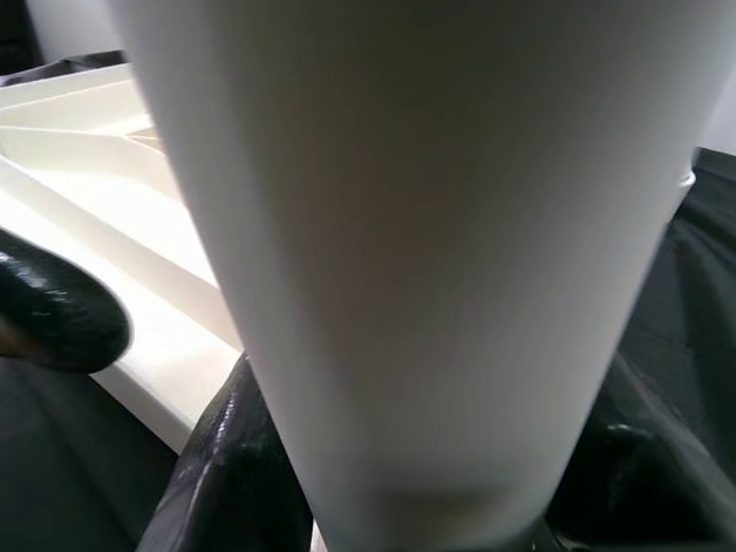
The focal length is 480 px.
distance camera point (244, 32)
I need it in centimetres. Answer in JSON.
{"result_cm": 3.9}
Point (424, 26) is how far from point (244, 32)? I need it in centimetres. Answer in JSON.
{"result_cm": 1.5}
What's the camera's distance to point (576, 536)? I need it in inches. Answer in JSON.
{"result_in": 2.4}
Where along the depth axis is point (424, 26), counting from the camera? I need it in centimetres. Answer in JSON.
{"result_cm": 3.6}
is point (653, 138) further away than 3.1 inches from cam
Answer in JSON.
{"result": false}
